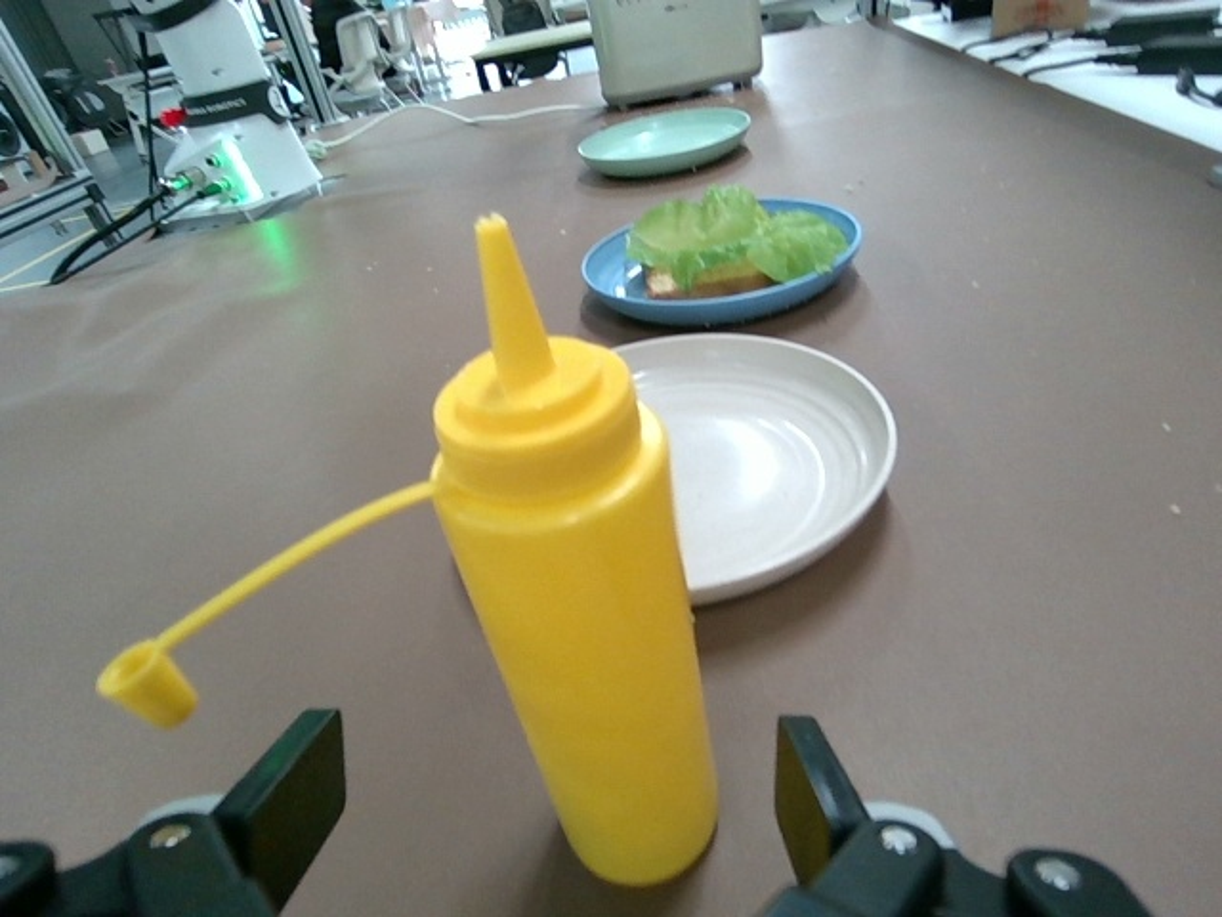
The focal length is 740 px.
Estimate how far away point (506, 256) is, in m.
0.121
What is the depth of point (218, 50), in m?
0.925
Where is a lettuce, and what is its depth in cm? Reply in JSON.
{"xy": [684, 237], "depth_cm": 52.3}
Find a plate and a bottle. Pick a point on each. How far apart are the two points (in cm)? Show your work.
Plate: at (783, 434), depth: about 35.8 cm
Bottle: at (554, 505), depth: about 12.6 cm
Offset across the image: about 9.4 cm
Depth offset = 35.8 - 12.6 = 23.2 cm
Total distance = sqrt(offset across the image^2 + depth offset^2) = sqrt(9.4^2 + 23.2^2) = 25.0 cm
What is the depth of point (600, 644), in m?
0.144
